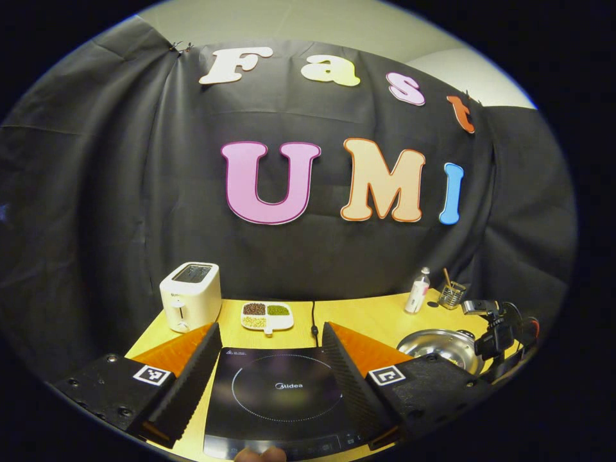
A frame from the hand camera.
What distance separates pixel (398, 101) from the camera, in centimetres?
59.3
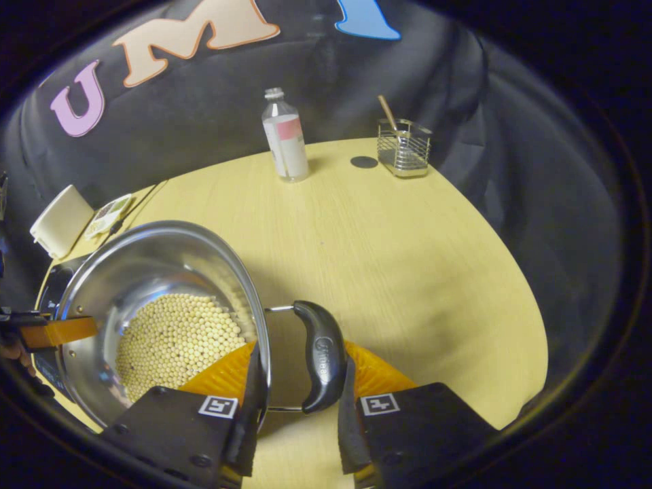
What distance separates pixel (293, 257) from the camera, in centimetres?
26.9
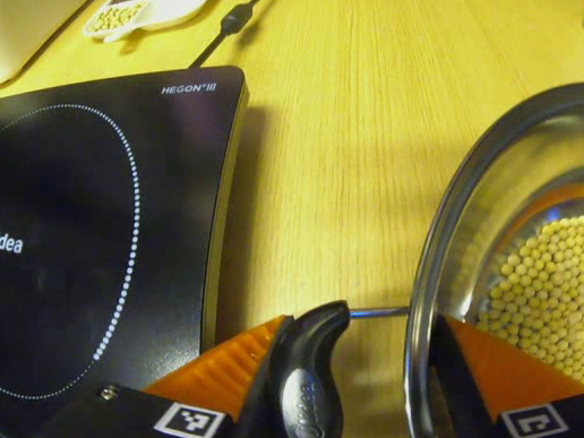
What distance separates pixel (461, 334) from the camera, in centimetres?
11.8
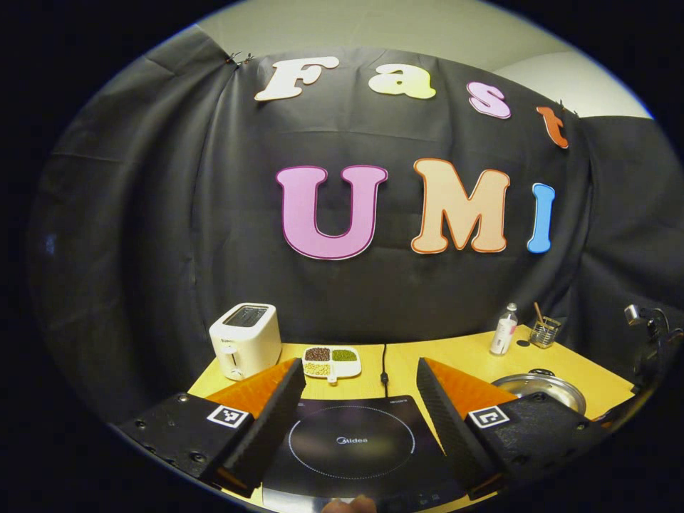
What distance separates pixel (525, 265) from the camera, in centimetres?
59.5
